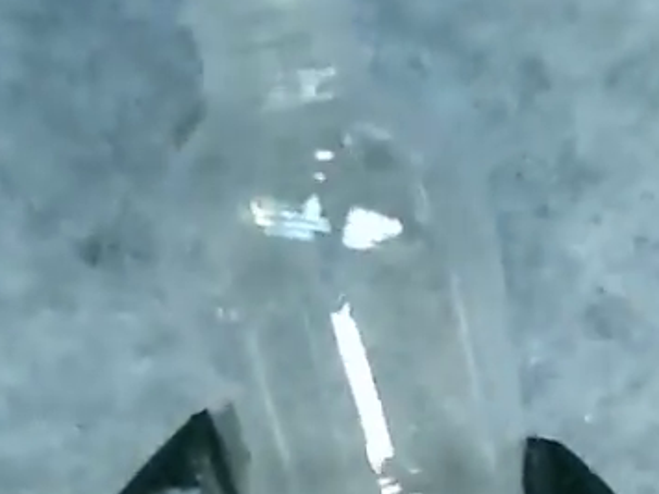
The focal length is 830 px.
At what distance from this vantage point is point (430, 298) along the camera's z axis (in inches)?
4.66

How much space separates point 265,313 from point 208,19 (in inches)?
1.64

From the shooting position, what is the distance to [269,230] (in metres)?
0.119

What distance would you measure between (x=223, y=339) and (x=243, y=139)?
0.033 m

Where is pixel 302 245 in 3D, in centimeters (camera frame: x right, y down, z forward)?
(-0.4, 0.0, 11.8)

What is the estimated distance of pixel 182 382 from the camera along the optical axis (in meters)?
0.140

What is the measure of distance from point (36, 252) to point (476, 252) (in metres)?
0.068

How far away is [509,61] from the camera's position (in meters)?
0.110

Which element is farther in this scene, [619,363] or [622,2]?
[619,363]

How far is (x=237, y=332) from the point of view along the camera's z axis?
5.11 inches

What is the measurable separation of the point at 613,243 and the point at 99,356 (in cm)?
8.4

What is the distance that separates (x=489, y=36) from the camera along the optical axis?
0.109 m

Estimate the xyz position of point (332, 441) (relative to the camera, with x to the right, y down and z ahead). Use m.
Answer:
(0.000, 0.031, 0.130)

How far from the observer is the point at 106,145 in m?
0.125

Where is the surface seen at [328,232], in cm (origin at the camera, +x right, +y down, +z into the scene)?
(0.0, -0.2, 11.7)

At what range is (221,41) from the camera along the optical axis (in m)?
0.116

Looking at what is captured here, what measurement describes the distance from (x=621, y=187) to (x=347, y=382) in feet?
0.161

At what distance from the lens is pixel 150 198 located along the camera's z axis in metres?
0.127
